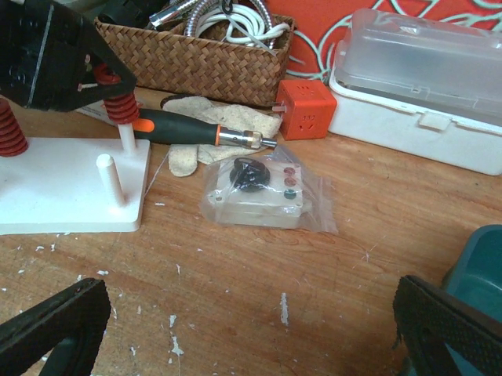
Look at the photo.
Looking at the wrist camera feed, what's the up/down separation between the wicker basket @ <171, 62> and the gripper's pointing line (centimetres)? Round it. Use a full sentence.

Seen from the wrist camera, the wicker basket sits off the gripper axis vertically, at 4 centimeters up.

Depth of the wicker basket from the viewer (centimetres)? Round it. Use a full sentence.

In camera coordinates, the wicker basket has a depth of 41 centimeters.

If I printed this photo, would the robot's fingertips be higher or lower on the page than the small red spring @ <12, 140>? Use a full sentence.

The robot's fingertips are lower in the photo.

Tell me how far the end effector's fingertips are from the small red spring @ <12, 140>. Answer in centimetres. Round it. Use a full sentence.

The distance separating the small red spring @ <12, 140> from the fingertips is 33 centimeters.

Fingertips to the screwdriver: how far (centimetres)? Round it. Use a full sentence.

From the fingertips, the distance to the screwdriver comes to 29 centimeters.

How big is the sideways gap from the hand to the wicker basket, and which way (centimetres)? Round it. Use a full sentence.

I need to move sideways to line up with the wicker basket, and the move is 11 centimeters left.

